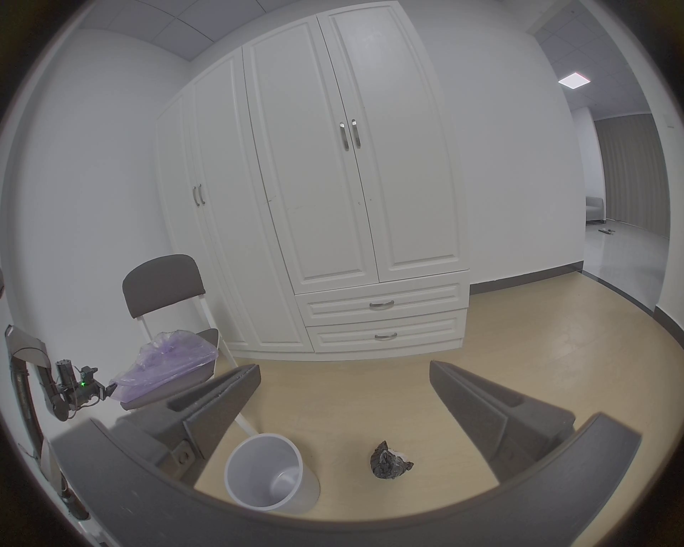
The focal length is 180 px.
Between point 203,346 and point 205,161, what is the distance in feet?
2.803

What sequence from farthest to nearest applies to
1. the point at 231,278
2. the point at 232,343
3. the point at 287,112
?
the point at 232,343 > the point at 231,278 > the point at 287,112

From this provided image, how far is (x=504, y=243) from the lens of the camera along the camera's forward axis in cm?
109.8

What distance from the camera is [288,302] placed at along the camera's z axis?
888 mm

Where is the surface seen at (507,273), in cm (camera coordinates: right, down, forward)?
(130.0, -0.6, 116.2)

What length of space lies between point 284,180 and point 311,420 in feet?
3.314

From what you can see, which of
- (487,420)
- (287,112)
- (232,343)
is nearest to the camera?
(487,420)

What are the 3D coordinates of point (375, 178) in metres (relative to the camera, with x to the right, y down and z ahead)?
(0.124, -0.357, 0.638)

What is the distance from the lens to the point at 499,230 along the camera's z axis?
3.531 ft

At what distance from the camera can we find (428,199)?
0.632 metres

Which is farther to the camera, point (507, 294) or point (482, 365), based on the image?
point (507, 294)

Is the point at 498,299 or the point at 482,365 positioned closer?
the point at 482,365

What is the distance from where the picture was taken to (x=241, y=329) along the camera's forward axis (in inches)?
40.24

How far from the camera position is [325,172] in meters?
0.656

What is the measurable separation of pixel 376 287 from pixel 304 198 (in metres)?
0.472

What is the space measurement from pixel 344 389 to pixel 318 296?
0.461 meters

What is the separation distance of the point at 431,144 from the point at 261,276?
92.9 centimetres

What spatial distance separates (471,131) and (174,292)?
192.4cm

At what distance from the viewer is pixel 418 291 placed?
2.477 ft

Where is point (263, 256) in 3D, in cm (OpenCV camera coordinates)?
(-37.1, -8.2, 82.3)

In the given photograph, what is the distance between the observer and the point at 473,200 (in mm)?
1055

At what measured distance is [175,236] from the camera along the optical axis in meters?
0.874

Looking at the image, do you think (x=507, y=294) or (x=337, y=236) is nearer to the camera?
(x=337, y=236)
